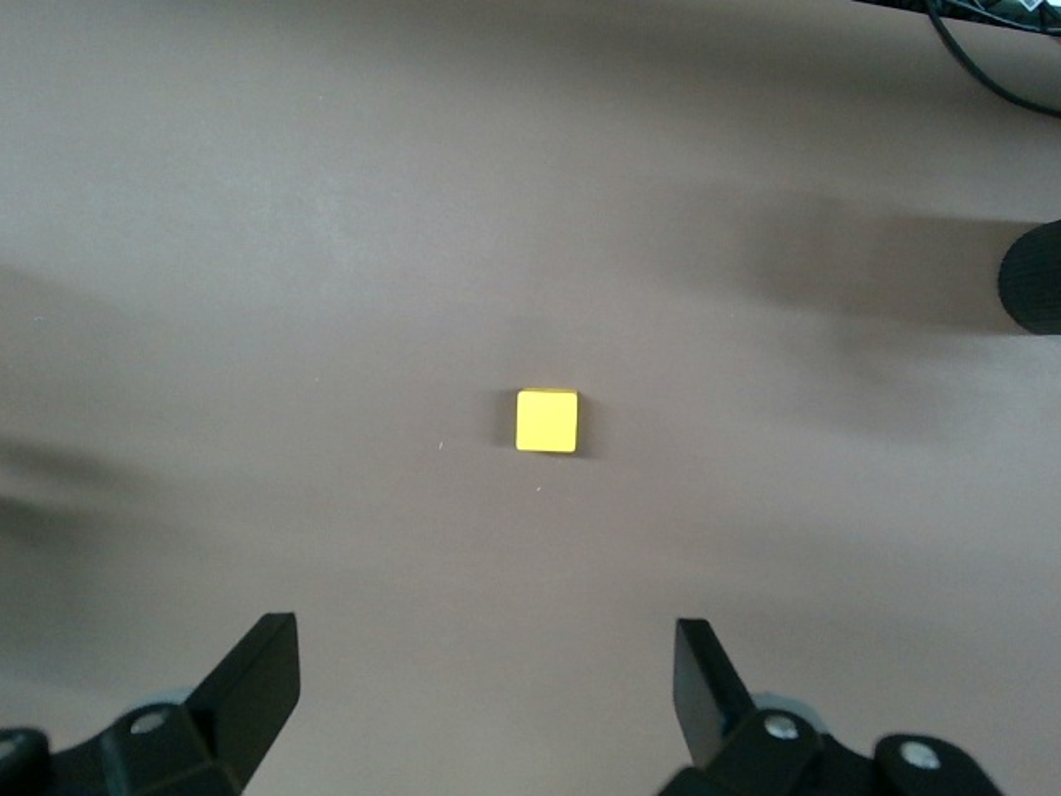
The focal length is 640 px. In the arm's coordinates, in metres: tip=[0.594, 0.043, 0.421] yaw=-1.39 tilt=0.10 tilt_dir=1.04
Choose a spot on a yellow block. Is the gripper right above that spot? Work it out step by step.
Yellow block: pixel (547, 422)
Where the gripper would land: (551, 449)
Error right in the image ≈ -0.002 m
Error up in the image ≈ 0.022 m
Image right, in the arm's axes = (cos(yaw), sin(yaw)) = (cos(-1.39), sin(-1.39)) = (0.180, -0.984)
Image up, in the arm's axes = (-sin(yaw), cos(yaw)) = (0.984, 0.180)
Move = error right × image right + error up × image up = -0.002 × (0.180, -0.984) + 0.022 × (0.984, 0.180) = (0.021, 0.006) m
New position = tip + move = (0.594, 0.043) + (0.021, 0.006) = (0.615, 0.049) m
Length of the move = √(0.021² + 0.006²) = 0.022 m
Lined up (within 0.02 m)? 0.022 ≥ 0.02, so no
